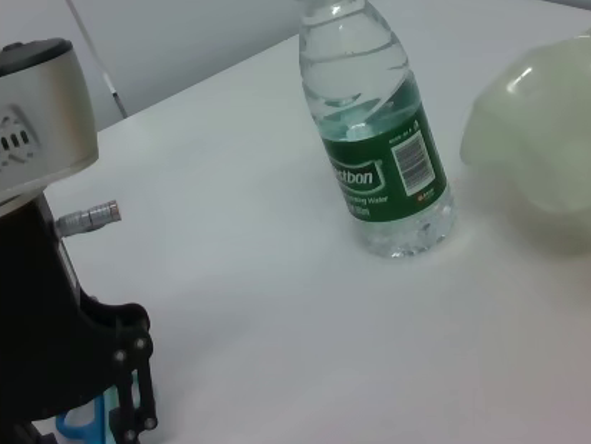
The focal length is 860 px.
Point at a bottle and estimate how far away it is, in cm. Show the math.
Position in the image: (357, 76)
Edge pixels: (314, 117), (415, 83)
Size in the image = sqrt((415 - 314)^2 + (117 - 83)^2) = 107 px
True size: about 5.8 cm
Distance from the camera = focal length * true size / size in the image = 860 * 5.8 / 107 = 46.6 cm
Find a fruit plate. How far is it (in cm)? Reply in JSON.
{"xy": [551, 122], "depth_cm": 51.9}
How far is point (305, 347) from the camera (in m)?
0.457
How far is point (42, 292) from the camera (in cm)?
35.1
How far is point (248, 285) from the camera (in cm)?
52.6
